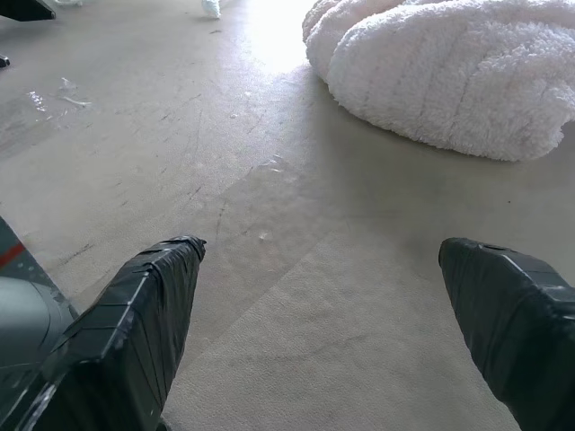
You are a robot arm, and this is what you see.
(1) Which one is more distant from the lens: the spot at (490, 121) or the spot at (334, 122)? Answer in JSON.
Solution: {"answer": "spot at (334, 122)"}
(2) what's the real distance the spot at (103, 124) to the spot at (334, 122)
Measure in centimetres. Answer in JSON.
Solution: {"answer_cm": 12.7}
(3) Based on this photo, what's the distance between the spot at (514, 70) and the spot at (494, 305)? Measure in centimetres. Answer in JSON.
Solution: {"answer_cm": 9.3}
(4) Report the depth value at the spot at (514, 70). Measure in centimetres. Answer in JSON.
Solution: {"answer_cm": 12.3}
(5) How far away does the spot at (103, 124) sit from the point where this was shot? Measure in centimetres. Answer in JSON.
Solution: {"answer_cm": 19.5}
